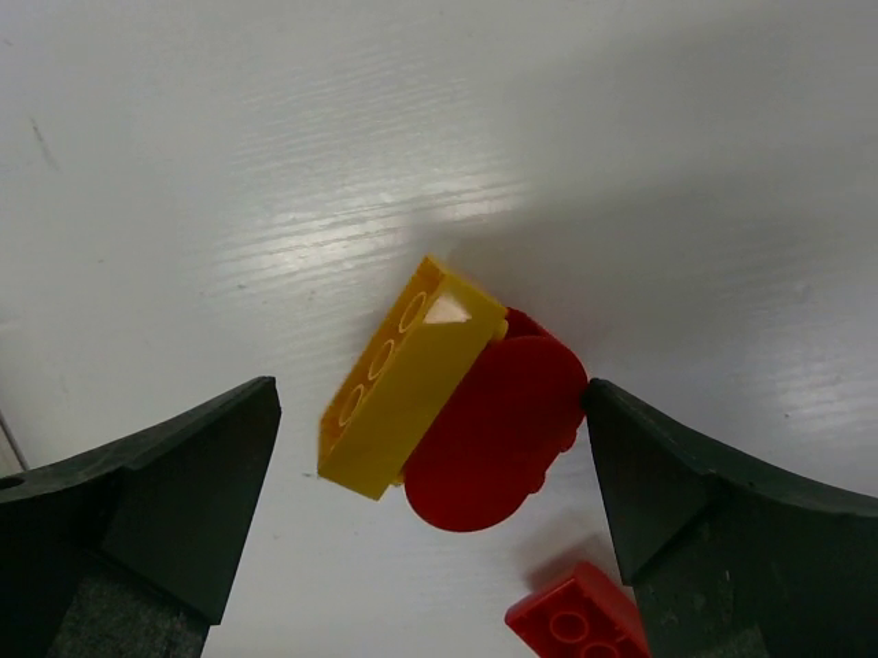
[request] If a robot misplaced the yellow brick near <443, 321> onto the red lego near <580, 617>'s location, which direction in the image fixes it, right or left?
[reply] left
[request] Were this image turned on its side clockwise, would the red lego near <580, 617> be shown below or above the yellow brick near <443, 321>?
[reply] below
